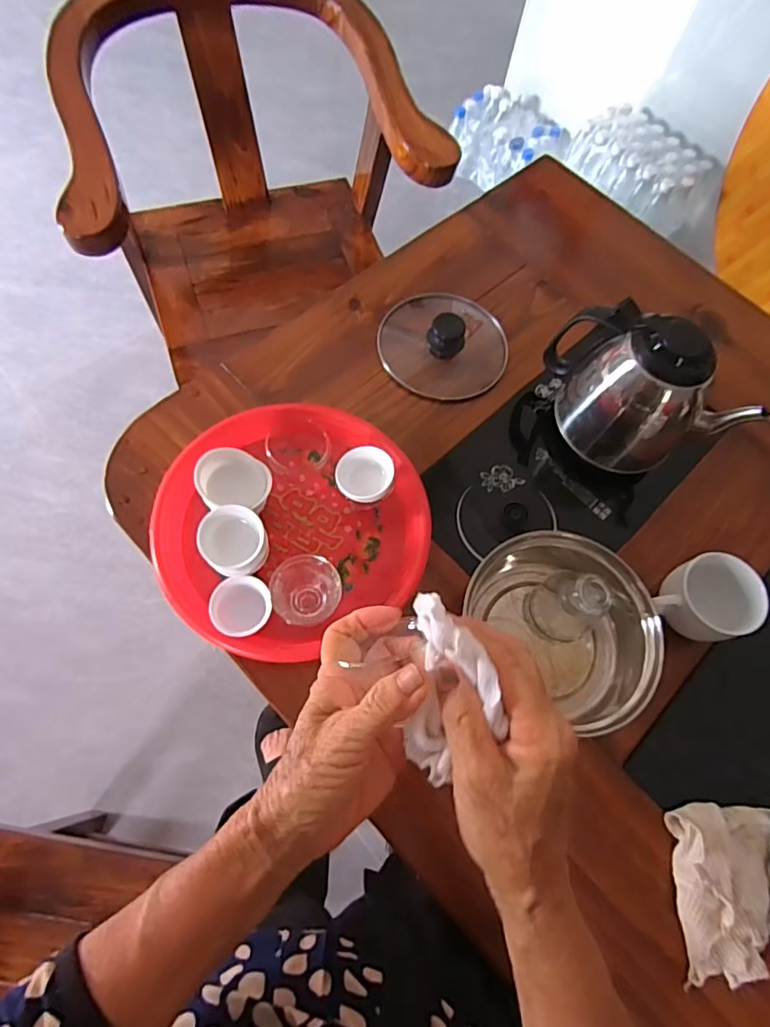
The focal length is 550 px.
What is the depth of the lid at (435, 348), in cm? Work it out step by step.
Endpoints: (376, 348), (508, 348)
Physical size ≈ 15.2 cm
Size in the image = 508 - 376 = 132 px
Distance from the camera = focal length · physical size / size in the image = 550 · 15.2 / 132 = 63.3 cm
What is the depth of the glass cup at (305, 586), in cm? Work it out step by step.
Endpoints: (269, 590), (342, 590)
Physical size ≈ 6.7 cm
Size in the image = 342 - 269 = 73 px
Distance from the camera = focal length · physical size / size in the image = 550 · 6.7 / 73 = 50.5 cm
